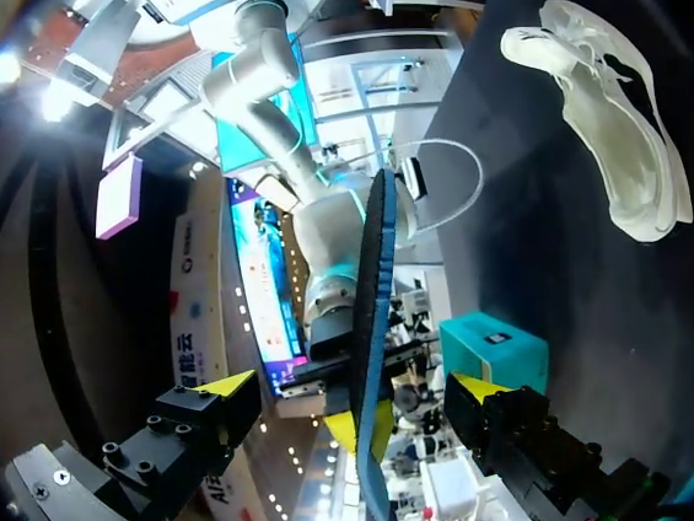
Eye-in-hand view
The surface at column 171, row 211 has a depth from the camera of 4.65 metres.
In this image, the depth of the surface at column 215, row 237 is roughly 4.78 metres.
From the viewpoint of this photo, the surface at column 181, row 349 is 4.43 metres away.
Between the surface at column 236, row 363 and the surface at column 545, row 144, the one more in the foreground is the surface at column 545, row 144.
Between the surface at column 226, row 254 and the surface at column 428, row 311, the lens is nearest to the surface at column 428, row 311.
